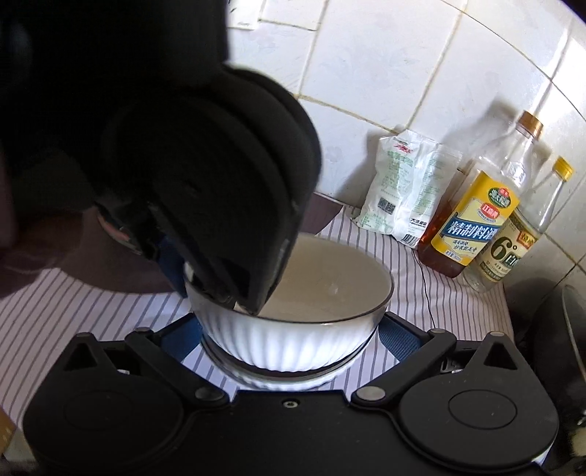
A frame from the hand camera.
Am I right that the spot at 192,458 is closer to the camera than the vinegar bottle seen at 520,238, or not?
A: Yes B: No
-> A
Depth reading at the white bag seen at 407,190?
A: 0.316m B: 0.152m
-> A
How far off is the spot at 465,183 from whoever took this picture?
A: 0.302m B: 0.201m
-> A
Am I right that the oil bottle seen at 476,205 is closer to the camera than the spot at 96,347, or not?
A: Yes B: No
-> B
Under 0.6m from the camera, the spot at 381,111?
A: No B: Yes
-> B
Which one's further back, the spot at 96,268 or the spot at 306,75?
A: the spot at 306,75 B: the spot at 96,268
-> A
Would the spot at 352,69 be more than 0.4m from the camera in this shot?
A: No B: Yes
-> A
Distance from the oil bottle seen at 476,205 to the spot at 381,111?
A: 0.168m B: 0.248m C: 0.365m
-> A
